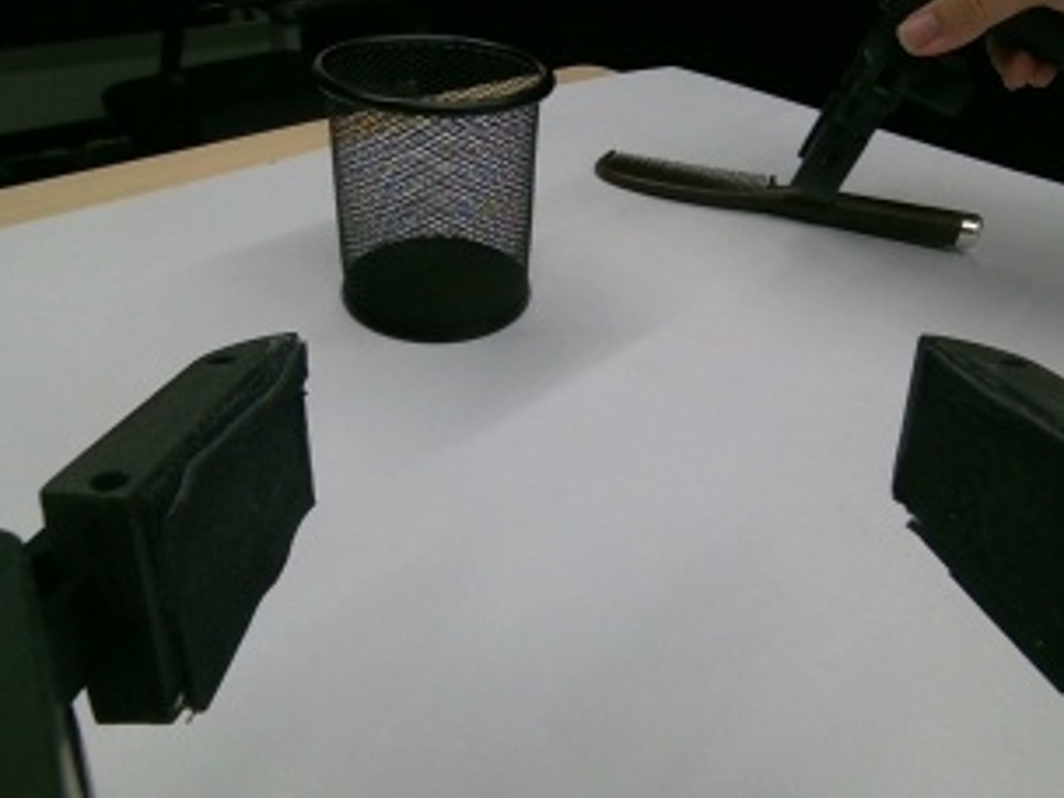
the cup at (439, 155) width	75 mm
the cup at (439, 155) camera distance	266 mm
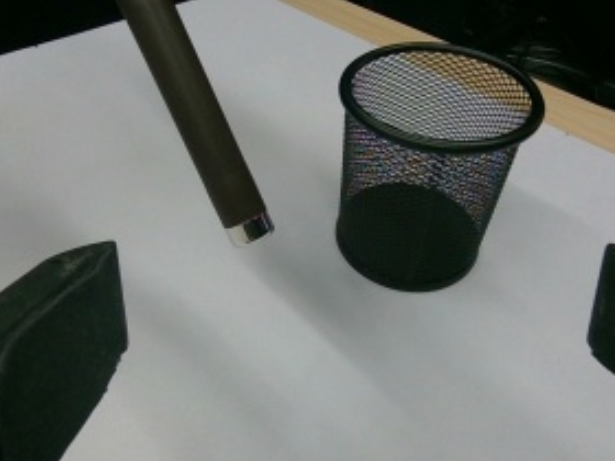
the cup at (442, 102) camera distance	253 mm
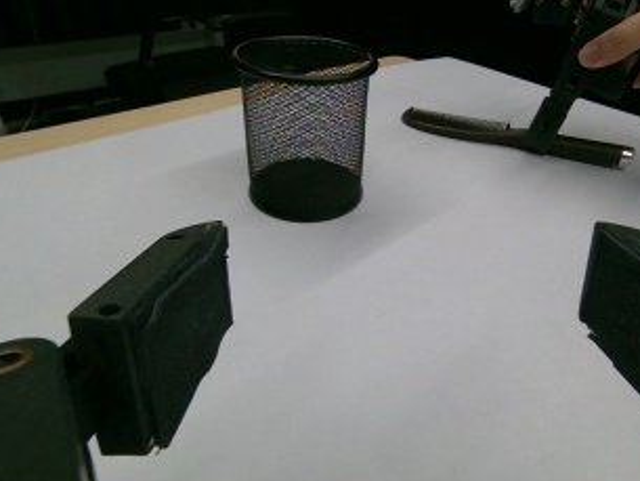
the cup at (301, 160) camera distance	284 mm
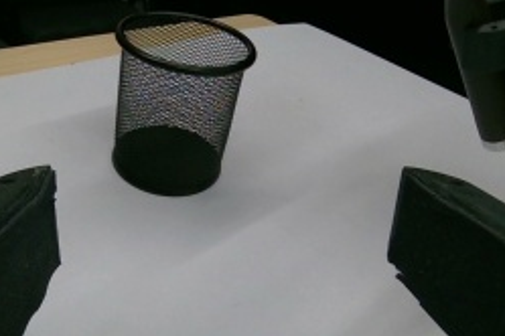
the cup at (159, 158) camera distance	293 mm
